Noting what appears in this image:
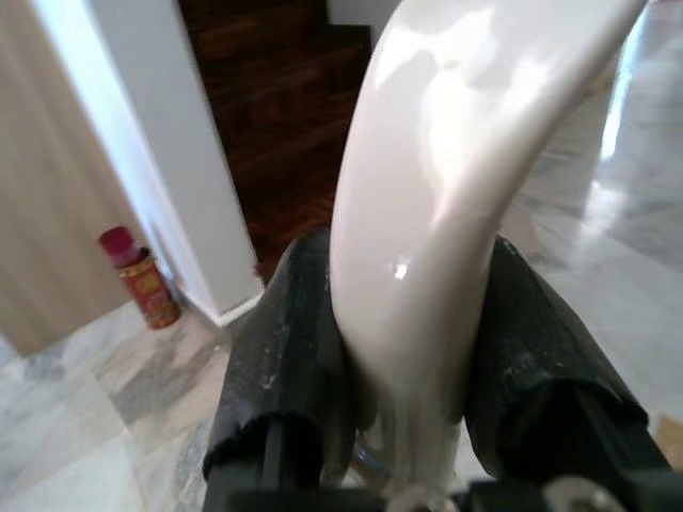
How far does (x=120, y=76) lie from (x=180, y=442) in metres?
0.768

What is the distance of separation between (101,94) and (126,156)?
0.483 ft

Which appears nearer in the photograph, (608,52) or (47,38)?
(608,52)

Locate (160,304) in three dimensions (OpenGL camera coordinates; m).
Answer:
(-0.517, -0.155, -1.233)

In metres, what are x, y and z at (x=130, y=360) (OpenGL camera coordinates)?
(-0.584, -0.304, -1.195)

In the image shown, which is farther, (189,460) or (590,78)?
(189,460)

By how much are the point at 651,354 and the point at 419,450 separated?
110.8 centimetres

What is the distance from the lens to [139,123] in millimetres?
841

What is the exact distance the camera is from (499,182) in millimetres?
89

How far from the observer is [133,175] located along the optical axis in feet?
3.387

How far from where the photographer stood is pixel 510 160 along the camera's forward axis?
0.086 metres

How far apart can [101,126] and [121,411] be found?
68.8 cm

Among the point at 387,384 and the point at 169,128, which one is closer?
the point at 387,384

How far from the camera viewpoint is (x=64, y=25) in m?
0.846

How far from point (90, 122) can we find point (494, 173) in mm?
1265

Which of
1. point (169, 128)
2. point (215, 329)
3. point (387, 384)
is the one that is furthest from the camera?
point (215, 329)

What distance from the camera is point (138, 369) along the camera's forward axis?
1160mm

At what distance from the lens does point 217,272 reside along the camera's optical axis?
1.053 meters

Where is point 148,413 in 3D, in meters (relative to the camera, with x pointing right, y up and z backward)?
(-0.464, -0.392, -1.038)

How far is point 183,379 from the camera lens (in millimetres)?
1107

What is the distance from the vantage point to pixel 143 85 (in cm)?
82.7

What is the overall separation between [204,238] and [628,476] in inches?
38.87

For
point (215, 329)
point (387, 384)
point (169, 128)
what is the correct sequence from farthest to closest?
1. point (215, 329)
2. point (169, 128)
3. point (387, 384)
